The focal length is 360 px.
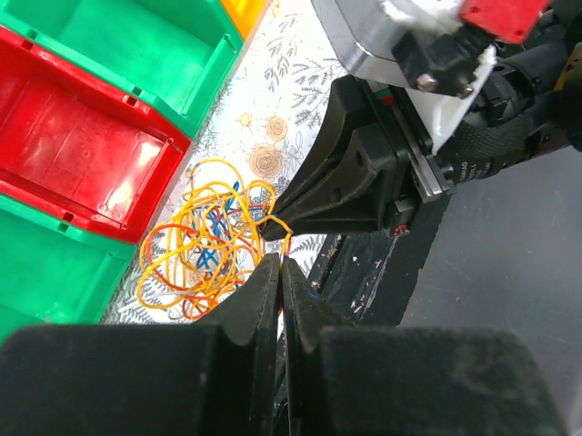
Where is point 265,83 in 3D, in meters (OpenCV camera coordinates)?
(-0.021, -0.162, 0.417)

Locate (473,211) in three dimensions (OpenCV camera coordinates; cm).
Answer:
(26.5, -1.4, 49.6)

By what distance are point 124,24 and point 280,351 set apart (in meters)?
0.41

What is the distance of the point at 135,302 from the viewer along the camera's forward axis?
0.38m

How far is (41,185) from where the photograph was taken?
1.160 ft

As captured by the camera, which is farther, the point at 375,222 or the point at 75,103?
the point at 75,103

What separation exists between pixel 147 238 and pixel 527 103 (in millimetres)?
343

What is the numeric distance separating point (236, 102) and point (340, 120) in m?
0.26

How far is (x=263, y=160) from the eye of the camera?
41.7cm

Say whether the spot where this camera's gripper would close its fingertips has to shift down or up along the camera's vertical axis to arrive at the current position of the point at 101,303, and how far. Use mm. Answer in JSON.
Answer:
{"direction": "down", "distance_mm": 62}

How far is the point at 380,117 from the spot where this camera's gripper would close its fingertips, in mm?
78

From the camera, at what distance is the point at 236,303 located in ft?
0.30

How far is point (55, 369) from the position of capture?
3.1 centimetres

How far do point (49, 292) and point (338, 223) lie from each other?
1.008ft

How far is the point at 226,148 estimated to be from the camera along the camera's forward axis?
0.41 metres

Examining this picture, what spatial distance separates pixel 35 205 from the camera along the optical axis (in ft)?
0.95

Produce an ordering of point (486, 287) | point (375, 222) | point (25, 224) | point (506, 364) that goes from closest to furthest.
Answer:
point (506, 364) < point (375, 222) < point (25, 224) < point (486, 287)

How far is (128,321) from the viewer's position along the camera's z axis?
1.250 ft

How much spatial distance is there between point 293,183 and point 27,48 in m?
0.25

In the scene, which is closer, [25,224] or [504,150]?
[504,150]

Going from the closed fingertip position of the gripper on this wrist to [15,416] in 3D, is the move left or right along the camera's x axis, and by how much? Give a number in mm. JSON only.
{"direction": "left", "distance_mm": 21}

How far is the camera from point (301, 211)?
0.22m

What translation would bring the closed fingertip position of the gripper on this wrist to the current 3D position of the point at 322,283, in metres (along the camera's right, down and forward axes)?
(0.050, 0.061, 0.300)

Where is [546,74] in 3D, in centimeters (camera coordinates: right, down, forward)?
(12.6, -7.0, 16.8)

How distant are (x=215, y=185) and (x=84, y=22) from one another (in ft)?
0.70

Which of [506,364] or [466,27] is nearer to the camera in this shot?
[506,364]

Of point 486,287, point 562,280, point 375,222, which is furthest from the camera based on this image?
point 562,280
